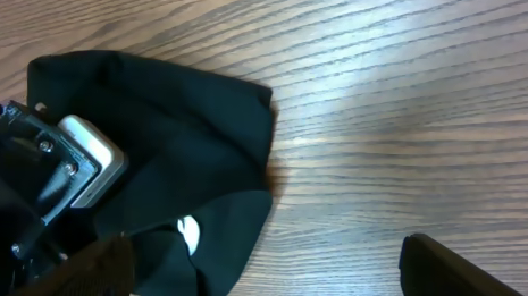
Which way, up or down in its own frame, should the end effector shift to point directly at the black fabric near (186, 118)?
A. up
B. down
B
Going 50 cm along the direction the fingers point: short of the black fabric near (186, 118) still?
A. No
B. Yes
A
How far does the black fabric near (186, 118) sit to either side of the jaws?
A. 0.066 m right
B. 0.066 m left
B
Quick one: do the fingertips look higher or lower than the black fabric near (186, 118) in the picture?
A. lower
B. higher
A
